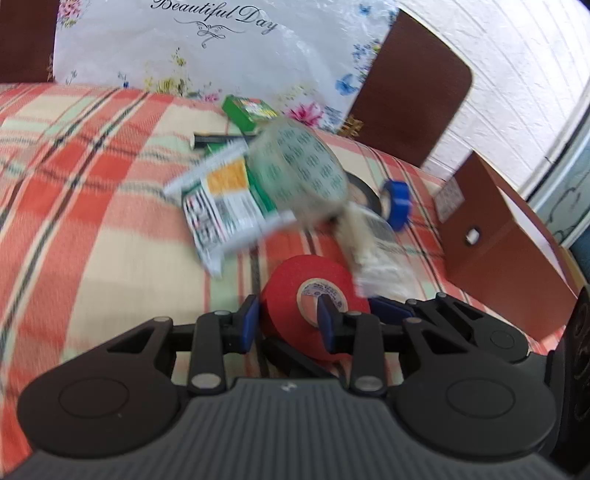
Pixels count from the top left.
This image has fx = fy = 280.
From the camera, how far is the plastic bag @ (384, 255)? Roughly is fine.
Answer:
The camera is 0.20 m from the plastic bag @ (384, 255).
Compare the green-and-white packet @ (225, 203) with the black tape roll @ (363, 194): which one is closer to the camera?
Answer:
The green-and-white packet sits closer.
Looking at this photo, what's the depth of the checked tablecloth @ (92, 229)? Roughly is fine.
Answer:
It's roughly 0.14 m from the lens.
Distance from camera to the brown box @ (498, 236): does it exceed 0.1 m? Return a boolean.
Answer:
true
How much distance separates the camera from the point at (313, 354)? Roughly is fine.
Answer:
Around 0.13 m.
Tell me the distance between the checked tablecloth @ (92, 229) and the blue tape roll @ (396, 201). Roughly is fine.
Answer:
The distance is about 0.25 m.
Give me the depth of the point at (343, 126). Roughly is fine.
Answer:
Looks like 0.40 m.
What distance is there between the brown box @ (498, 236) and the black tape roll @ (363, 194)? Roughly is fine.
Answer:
Approximately 0.15 m.
